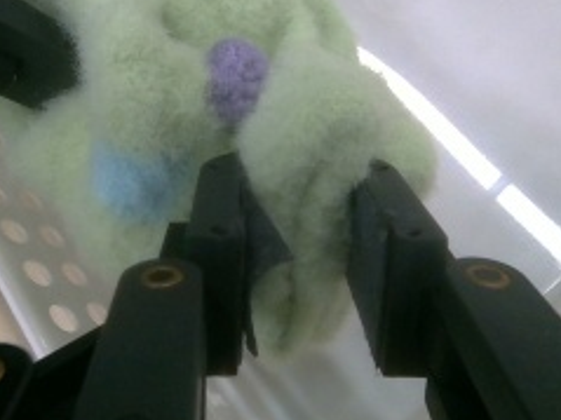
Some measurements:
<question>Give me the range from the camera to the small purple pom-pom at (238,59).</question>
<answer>Estimated at 96 mm.</answer>
